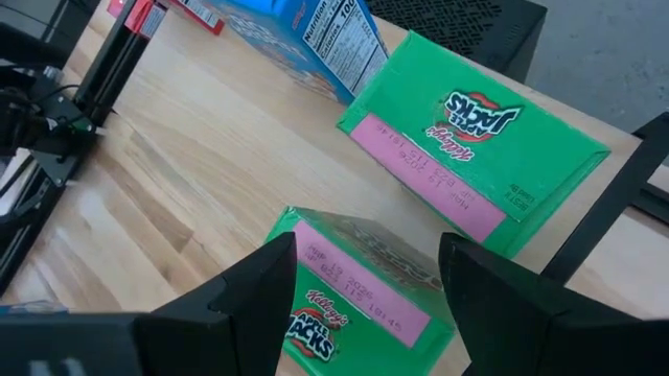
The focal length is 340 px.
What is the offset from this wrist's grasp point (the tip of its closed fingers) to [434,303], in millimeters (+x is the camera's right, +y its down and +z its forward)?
(21, 18, 2)

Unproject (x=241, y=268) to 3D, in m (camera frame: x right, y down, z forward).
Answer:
(-0.022, 0.018, 0.077)

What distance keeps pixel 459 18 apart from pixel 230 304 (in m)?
0.753

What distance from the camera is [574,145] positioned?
9.3cm

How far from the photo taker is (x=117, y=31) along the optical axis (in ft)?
1.907

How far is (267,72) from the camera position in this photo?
0.940 ft

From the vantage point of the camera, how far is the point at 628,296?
0.293m

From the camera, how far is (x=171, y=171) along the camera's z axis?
0.514 meters

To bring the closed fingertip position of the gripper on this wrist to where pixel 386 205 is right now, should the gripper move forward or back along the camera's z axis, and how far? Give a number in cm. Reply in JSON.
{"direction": "forward", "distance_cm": 12.4}

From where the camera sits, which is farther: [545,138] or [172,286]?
[172,286]

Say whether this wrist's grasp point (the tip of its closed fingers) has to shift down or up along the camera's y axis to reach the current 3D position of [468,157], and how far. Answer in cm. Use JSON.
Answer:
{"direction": "up", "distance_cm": 2.9}

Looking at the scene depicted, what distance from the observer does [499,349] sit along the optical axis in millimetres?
73

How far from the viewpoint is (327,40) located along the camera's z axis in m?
0.169

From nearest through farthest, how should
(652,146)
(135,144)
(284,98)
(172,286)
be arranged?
(652,146) < (284,98) < (172,286) < (135,144)

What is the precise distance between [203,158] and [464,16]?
1.993ft

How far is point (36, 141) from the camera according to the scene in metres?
0.542

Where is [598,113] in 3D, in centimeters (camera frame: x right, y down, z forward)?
(81.4, -24.4, 105.0)

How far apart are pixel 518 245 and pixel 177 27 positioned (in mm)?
366

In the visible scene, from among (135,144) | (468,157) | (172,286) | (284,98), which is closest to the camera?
(468,157)

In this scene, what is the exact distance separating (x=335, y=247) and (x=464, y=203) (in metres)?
0.044

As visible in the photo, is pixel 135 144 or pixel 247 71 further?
pixel 135 144

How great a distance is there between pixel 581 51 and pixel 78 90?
4.508 ft

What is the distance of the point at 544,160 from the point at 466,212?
2.6 cm

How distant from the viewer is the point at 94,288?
21.29 inches

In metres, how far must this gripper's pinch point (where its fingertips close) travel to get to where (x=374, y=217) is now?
0.126

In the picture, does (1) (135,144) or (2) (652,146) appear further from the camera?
(1) (135,144)

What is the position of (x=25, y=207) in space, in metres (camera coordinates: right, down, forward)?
(-0.550, 0.028, 0.588)
